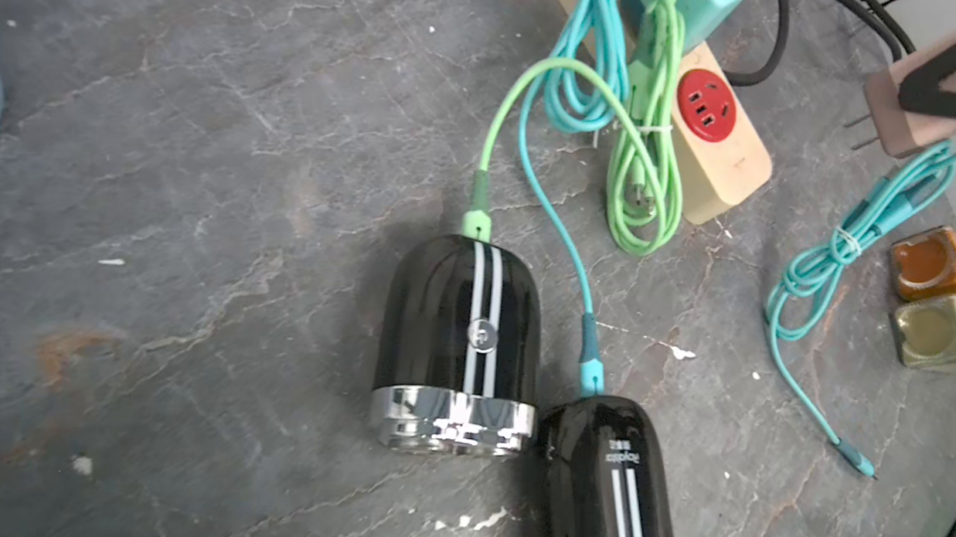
The estimated width of the black shaver located at (460, 331) is 0.05 m.
